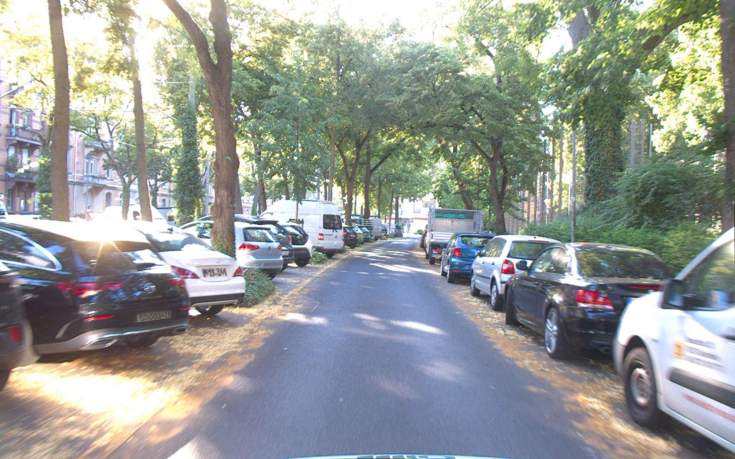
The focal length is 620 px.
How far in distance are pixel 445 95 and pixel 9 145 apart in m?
40.2

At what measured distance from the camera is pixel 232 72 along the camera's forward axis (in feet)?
41.5

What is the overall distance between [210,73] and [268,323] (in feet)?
17.2

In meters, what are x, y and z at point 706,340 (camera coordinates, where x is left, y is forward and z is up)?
(-2.29, 4.25, -0.76)

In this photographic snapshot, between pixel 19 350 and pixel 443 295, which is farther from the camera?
pixel 443 295

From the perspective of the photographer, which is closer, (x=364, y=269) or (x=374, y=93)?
(x=364, y=269)

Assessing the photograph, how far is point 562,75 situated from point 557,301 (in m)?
6.91

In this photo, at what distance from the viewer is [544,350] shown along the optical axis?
8213 mm

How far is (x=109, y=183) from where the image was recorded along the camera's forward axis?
71.5 metres

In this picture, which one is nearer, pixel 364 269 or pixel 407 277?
pixel 407 277

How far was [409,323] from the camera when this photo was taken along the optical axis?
999cm

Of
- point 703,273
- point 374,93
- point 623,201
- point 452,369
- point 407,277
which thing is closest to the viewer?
point 703,273

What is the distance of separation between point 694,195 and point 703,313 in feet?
40.0

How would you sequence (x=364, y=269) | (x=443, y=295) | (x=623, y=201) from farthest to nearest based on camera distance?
(x=364, y=269) > (x=623, y=201) > (x=443, y=295)

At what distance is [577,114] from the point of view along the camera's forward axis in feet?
41.5

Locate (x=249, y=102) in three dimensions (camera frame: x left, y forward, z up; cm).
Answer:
(706, 3502, 666)

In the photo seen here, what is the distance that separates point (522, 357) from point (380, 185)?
197 ft

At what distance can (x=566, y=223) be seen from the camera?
20.5m

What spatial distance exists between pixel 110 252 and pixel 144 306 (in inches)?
27.6

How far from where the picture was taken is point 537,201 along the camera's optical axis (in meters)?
38.3

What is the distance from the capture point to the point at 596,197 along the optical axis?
857 inches

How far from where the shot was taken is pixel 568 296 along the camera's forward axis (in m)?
7.53

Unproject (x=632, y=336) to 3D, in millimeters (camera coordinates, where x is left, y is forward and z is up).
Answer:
(-2256, 5371, -914)
